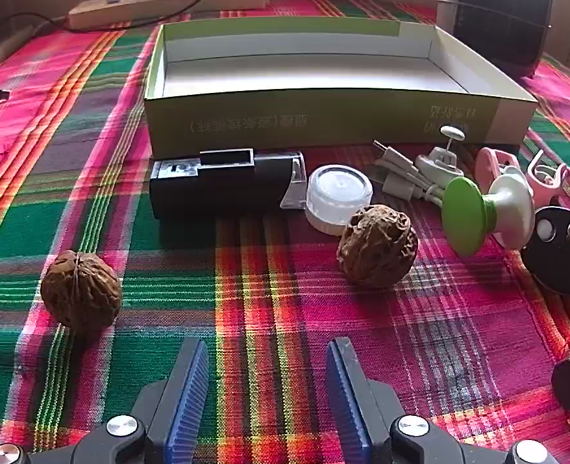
### For the log: distance between the point at (191, 386) and the point at (21, 258) in centimeters?
11.5cm

### Depth to the point at (21, 258), please. (in centimeters)
15.1cm

### Along the optical axis, what's the offset from the point at (550, 275) to the point at (342, 98) in centimeters?
4.7cm

### Camera-to-point at (284, 203) range in centimeters?
16.7cm

